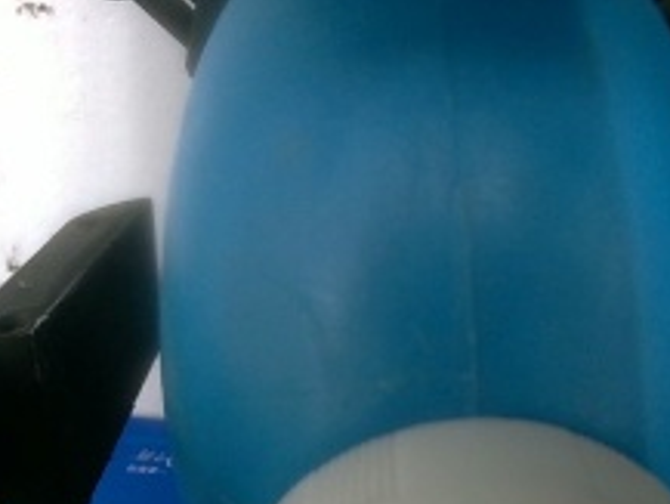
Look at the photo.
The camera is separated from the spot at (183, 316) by 0.07 meters.
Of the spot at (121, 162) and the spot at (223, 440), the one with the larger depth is the spot at (121, 162).
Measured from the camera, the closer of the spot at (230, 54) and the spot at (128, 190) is the spot at (230, 54).
